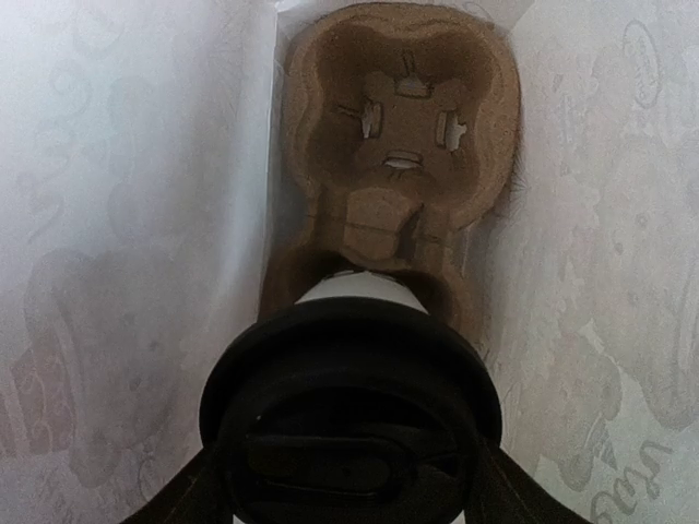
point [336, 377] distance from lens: 3.0 inches
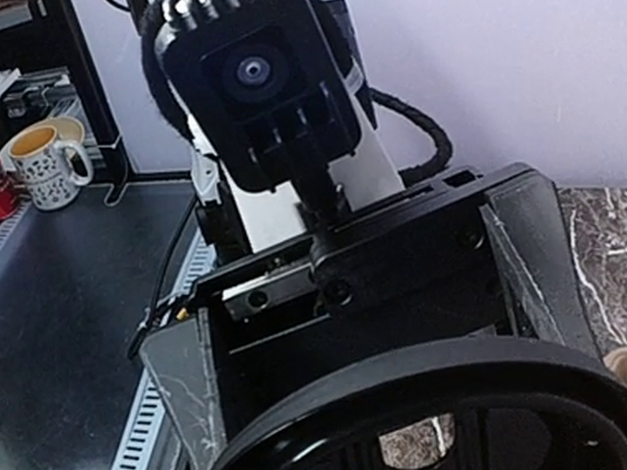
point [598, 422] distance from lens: 3.2 inches
